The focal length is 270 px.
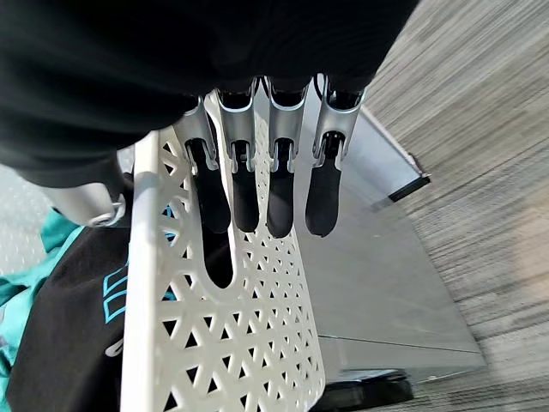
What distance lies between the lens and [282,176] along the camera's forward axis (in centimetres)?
12.5

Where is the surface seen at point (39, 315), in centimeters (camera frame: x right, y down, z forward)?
(-12.0, 5.2, 14.5)

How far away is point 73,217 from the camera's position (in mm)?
86

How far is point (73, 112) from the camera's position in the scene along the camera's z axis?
51 millimetres

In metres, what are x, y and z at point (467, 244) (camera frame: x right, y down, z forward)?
(0.602, 0.073, 0.793)

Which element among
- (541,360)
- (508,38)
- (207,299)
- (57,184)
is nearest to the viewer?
(57,184)

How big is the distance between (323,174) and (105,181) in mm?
80

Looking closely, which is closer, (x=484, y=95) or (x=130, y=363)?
(x=130, y=363)

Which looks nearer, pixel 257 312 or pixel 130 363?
pixel 130 363

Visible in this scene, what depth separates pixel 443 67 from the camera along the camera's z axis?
1030 millimetres

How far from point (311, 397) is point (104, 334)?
0.12m

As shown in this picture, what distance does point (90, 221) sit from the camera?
3.48 inches

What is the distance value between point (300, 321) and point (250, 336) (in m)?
0.06

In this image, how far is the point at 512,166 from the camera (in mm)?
774

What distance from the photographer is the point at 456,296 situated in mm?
770

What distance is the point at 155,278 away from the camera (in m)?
0.09

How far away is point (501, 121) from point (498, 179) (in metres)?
0.20
